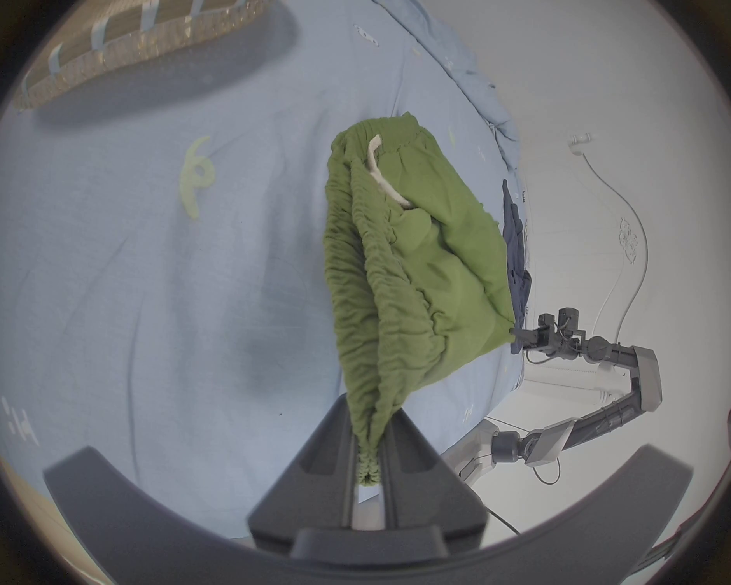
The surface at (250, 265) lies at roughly 11.3 centimetres from the camera.
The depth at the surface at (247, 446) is 10.4 centimetres.
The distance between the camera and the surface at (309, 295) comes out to 14.0 centimetres.
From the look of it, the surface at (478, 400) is 39.1 centimetres from the camera.
